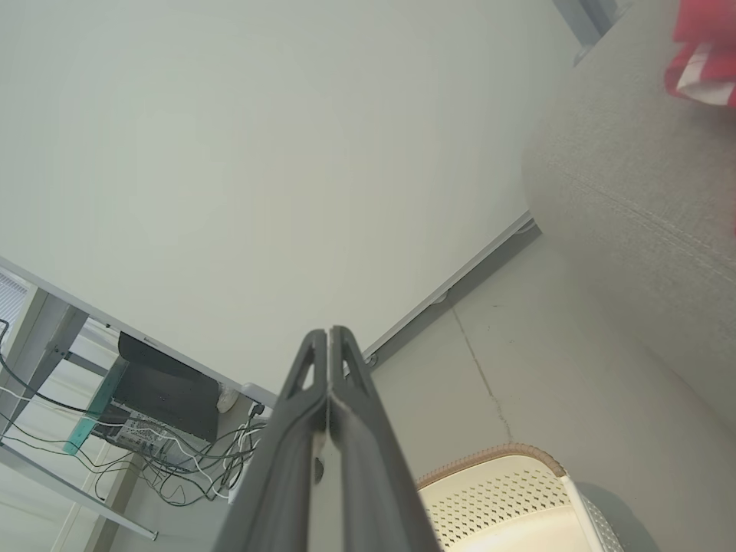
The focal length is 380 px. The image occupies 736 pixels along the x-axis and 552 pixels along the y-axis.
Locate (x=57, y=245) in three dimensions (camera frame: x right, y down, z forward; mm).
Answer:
(-617, -64, 681)

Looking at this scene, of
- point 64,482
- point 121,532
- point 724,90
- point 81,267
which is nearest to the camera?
point 724,90

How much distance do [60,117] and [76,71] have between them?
0.08m

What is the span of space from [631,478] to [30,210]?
1.04 meters

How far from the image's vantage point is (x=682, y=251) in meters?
0.23

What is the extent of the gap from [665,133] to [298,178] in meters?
0.54

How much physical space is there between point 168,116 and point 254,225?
0.23 meters

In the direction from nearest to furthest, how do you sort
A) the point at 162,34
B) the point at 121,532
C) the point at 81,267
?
the point at 162,34
the point at 81,267
the point at 121,532

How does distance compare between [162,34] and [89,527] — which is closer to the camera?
[162,34]

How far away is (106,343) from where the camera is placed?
7.417ft

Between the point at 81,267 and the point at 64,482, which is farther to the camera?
the point at 64,482

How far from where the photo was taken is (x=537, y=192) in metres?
0.42

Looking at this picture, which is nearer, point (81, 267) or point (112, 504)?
point (81, 267)

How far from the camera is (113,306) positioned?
765 millimetres

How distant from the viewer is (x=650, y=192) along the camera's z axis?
0.26 metres

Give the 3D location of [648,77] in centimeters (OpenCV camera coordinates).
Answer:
(20.6, -14.6, 30.3)

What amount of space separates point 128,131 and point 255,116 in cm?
21.7

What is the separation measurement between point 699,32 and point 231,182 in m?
0.63

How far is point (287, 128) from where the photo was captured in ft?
2.12

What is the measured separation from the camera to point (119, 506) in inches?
77.21

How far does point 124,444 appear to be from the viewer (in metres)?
1.36

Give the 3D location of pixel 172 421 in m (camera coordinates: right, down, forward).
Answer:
(-0.812, 0.604, 1.432)

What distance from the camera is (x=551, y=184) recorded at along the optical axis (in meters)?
0.38
